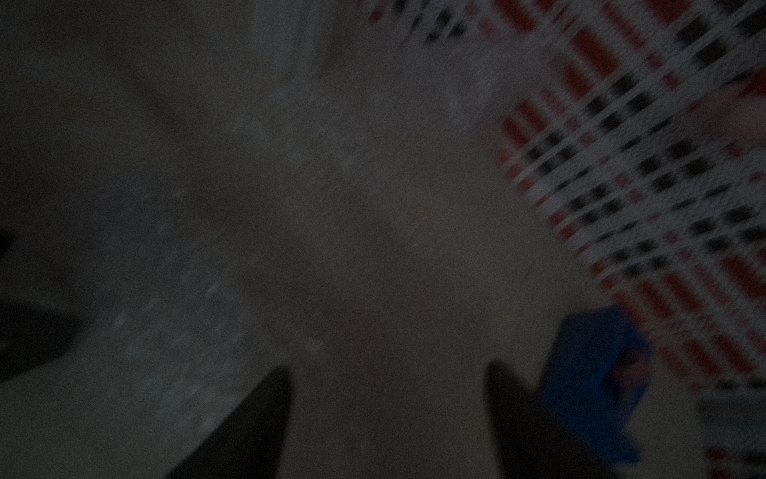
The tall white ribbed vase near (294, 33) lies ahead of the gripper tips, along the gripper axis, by 25.8cm.
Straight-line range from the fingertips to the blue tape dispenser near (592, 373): 27.1cm.
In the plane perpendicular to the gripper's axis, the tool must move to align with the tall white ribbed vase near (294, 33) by 9.4cm left and 13.7cm up.
